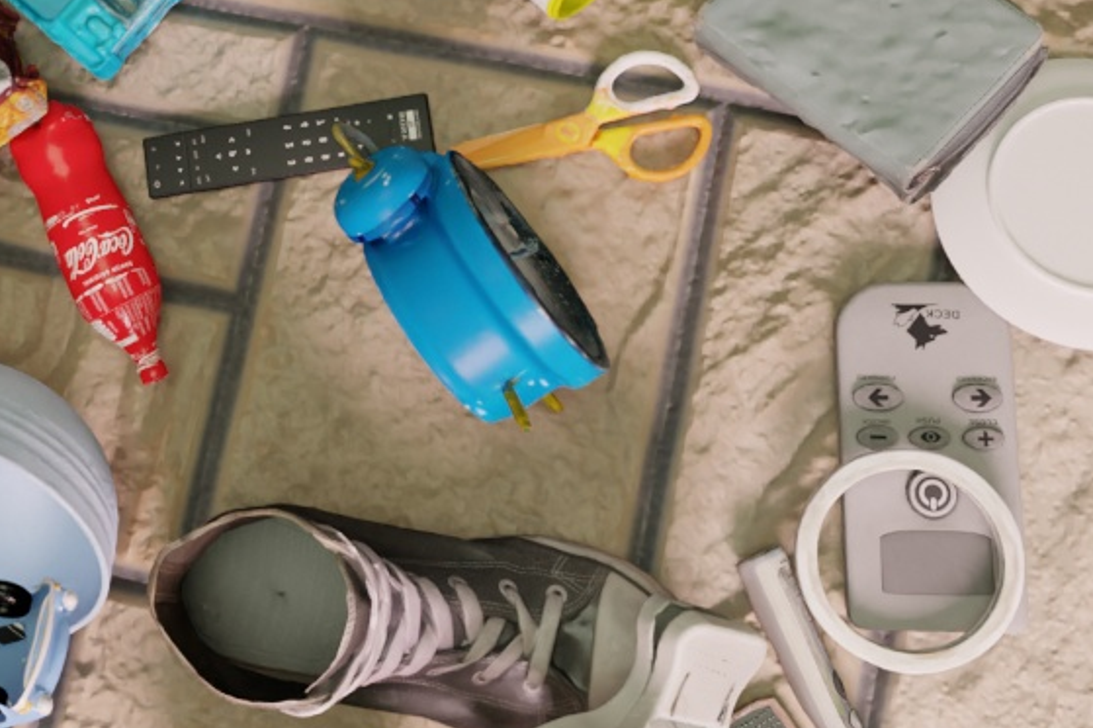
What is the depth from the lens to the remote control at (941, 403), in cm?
78.4
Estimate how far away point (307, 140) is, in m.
0.857
